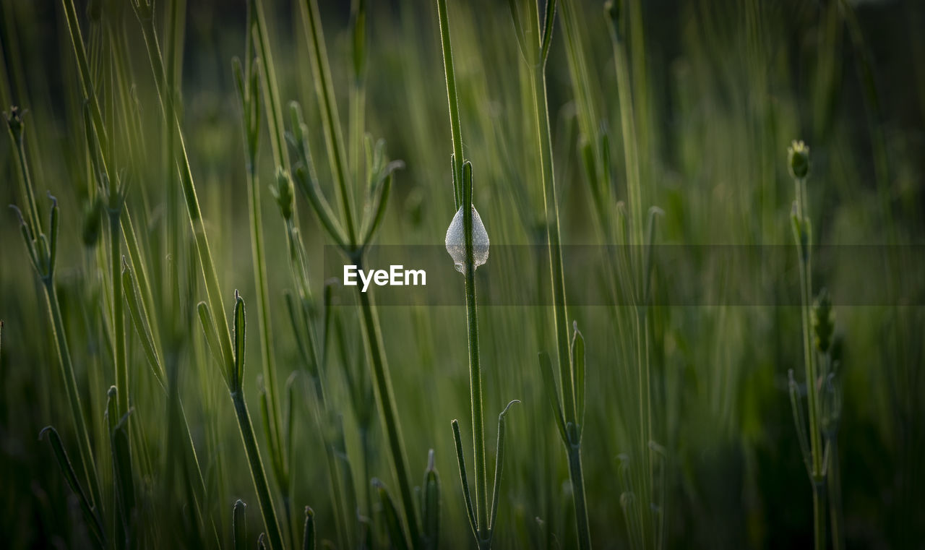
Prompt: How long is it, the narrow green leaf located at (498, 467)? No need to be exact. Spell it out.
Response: Two centimetres.

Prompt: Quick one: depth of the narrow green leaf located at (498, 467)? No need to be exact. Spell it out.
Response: Eleven centimetres.

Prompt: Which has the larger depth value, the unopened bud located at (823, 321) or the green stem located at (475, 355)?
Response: The unopened bud.

